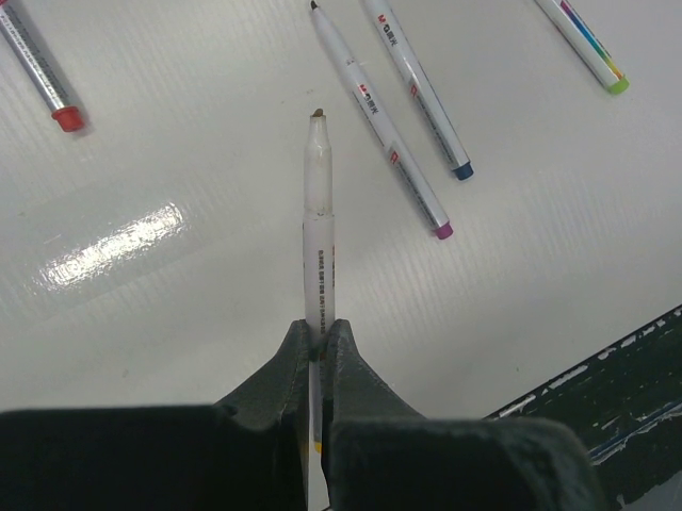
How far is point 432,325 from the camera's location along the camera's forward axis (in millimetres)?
235

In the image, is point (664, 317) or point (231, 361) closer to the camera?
point (231, 361)

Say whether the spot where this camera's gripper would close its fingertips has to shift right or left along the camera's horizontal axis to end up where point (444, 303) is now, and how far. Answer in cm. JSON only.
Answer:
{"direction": "right", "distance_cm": 6.4}

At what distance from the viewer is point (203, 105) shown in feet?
0.63

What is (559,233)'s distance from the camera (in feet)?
0.80

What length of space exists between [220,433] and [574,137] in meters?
0.26

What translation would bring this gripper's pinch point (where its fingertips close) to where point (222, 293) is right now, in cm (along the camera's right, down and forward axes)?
(-5.4, -0.8, 5.9)

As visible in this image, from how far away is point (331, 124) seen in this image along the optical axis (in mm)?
206

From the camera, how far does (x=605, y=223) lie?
0.25 meters

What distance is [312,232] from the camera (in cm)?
12.1

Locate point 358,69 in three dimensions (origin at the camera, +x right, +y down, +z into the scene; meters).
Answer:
(0.006, -0.092, 0.200)

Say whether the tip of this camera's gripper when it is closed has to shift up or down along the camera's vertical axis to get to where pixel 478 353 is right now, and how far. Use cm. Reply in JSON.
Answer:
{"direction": "down", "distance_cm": 3.1}

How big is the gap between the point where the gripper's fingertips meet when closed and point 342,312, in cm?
7.4

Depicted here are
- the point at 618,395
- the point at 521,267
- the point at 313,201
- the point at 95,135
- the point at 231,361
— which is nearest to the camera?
the point at 313,201

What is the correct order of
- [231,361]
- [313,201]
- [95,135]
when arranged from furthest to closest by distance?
[231,361], [95,135], [313,201]

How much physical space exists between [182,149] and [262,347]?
0.346 feet

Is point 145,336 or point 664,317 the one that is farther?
point 664,317

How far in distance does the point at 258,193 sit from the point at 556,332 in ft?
0.64

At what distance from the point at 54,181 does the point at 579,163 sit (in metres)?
0.27

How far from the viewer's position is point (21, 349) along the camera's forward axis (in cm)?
19.2

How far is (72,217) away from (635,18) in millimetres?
314

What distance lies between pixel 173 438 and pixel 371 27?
0.21 meters

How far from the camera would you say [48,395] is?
0.650ft

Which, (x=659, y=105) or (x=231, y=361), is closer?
(x=231, y=361)

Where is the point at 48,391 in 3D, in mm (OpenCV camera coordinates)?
(-144, 64, 198)

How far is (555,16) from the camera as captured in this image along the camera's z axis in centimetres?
21.7

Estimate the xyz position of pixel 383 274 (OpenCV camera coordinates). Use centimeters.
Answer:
(2.0, 0.8, 22.4)
